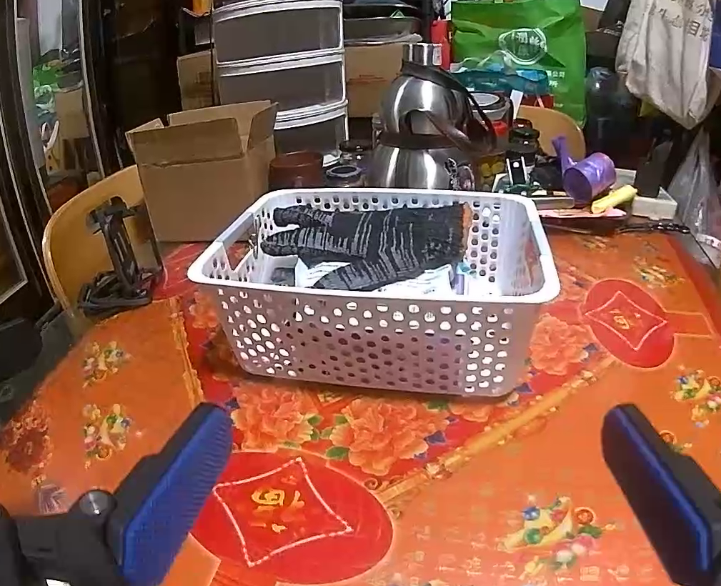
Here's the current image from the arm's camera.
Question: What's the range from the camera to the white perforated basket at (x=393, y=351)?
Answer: 34.2 centimetres

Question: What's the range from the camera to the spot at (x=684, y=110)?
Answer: 63.5 centimetres

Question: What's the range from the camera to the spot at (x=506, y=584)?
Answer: 23.3 centimetres

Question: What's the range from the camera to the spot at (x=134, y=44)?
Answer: 96.1 centimetres

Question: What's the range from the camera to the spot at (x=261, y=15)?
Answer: 58.9 centimetres

